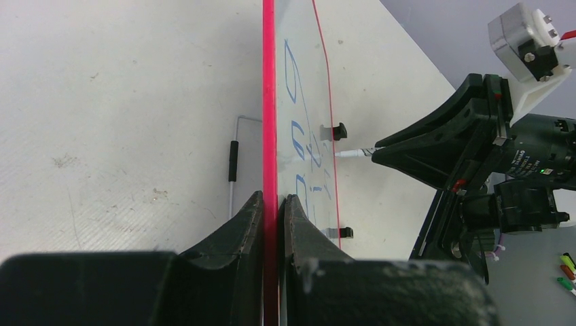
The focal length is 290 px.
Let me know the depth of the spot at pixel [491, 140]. ~22.7cm
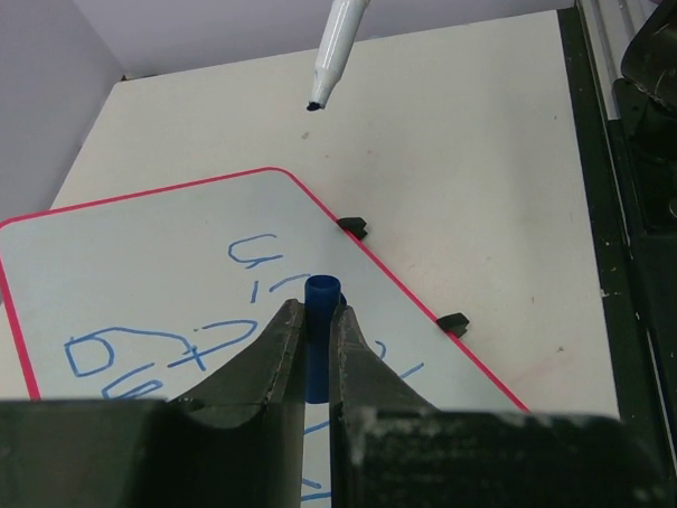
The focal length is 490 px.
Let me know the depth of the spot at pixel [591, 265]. ~43.7cm
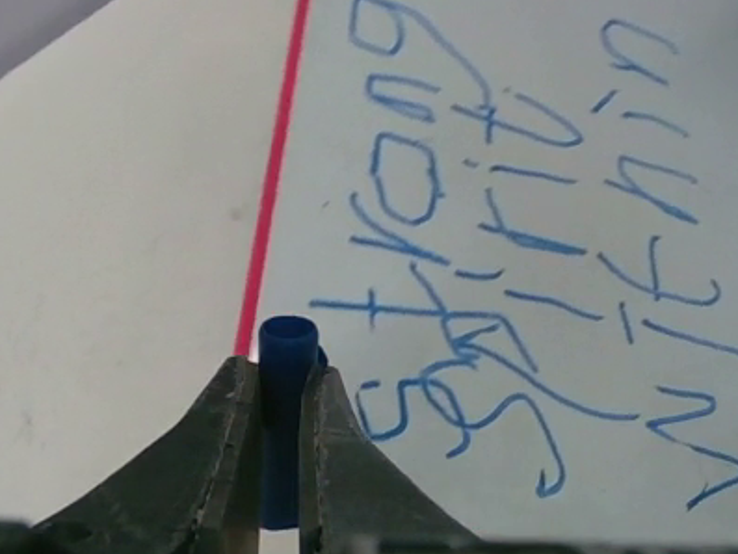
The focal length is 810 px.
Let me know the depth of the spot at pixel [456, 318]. ~34.4cm
